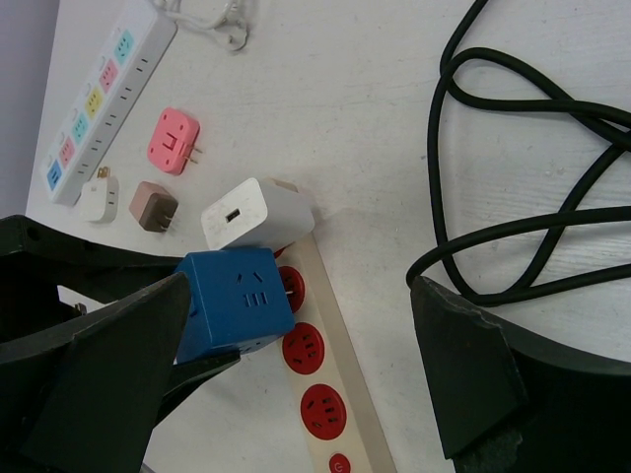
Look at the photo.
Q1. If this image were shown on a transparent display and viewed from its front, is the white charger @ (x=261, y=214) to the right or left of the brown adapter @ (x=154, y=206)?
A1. right

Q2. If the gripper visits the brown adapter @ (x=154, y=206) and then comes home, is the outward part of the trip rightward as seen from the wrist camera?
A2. no

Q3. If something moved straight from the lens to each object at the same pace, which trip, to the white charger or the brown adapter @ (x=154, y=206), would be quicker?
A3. the white charger

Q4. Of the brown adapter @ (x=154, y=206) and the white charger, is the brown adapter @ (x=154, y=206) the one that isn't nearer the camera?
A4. yes

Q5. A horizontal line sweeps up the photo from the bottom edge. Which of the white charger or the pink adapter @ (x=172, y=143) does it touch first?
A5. the white charger

